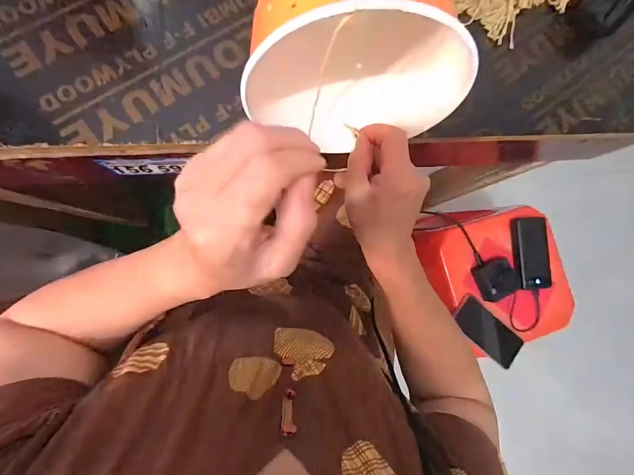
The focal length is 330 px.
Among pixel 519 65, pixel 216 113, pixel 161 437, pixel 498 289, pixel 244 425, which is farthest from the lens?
pixel 498 289

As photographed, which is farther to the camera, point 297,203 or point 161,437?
point 161,437

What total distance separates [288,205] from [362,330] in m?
0.35

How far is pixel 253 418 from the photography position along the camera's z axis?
0.23m

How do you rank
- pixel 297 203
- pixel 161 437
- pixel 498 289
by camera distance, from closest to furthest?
pixel 297 203
pixel 161 437
pixel 498 289

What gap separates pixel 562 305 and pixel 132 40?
3.059 ft

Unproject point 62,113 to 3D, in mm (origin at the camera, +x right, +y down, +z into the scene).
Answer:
(-222, -108, 285)

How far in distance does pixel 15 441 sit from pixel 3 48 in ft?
1.02

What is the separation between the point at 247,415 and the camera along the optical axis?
0.23 meters

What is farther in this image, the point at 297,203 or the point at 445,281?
the point at 445,281

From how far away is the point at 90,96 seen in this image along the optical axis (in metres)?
0.29

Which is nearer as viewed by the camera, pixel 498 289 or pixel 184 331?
pixel 184 331

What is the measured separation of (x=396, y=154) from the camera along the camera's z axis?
0.28 m

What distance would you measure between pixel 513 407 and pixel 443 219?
2.30 m

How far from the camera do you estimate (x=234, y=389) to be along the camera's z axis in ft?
0.80

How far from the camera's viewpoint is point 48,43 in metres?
0.29

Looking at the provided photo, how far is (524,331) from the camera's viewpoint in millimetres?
730

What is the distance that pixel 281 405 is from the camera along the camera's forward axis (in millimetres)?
246

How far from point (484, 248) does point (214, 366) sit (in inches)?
27.16

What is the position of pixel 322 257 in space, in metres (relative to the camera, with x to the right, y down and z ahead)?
(0.009, 0.031, 0.516)

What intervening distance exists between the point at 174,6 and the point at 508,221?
2.395ft

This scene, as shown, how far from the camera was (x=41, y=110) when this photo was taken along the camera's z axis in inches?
11.07

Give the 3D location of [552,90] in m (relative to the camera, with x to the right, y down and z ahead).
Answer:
(0.262, -0.163, 0.362)
